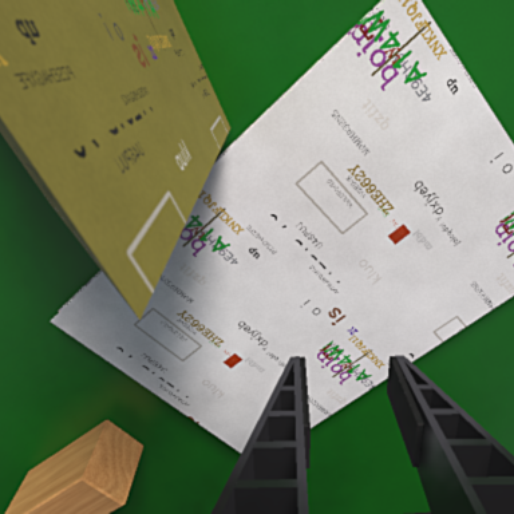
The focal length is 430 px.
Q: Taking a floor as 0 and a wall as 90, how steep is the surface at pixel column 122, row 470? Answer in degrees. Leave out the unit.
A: 90
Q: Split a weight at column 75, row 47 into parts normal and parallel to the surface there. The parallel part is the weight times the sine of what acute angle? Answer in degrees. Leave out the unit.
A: 90
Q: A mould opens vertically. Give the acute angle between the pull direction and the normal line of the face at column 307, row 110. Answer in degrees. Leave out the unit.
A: 0
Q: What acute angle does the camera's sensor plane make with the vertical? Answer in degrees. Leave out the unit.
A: 63
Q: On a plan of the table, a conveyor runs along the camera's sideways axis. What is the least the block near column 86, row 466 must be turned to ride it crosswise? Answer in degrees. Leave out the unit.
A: 47
